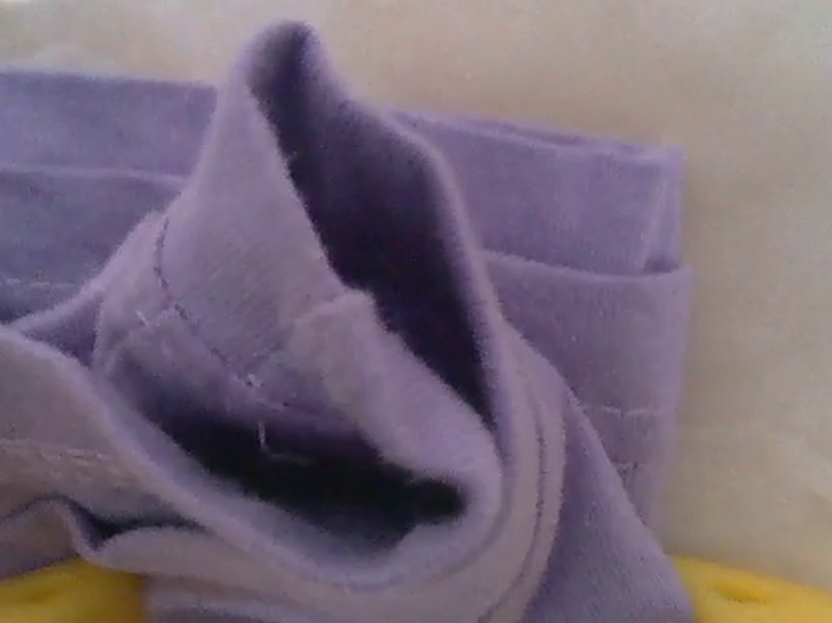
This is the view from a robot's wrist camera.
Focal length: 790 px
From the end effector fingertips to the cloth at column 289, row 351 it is 3.6 centimetres.
